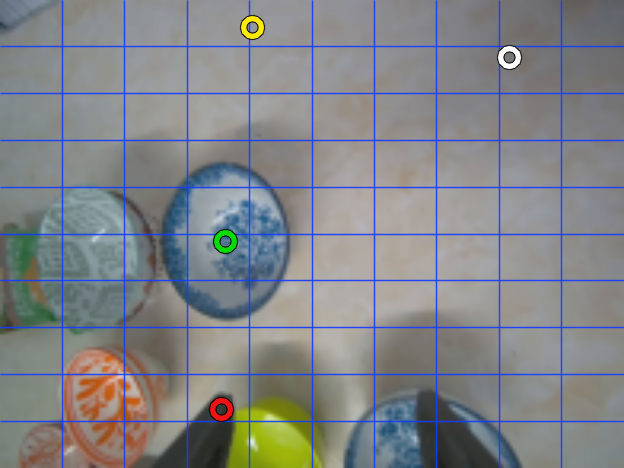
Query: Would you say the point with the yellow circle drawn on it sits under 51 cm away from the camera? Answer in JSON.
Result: {"value": true}
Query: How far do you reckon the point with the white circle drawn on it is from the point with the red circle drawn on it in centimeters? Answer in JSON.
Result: {"value_cm": 27.8}
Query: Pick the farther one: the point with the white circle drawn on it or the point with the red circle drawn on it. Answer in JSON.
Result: {"value": "point with the white circle drawn on it"}
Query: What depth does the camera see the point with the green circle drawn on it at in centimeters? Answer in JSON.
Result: {"value_cm": 25.9}
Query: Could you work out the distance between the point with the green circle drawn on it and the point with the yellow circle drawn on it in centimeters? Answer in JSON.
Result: {"value_cm": 19.6}
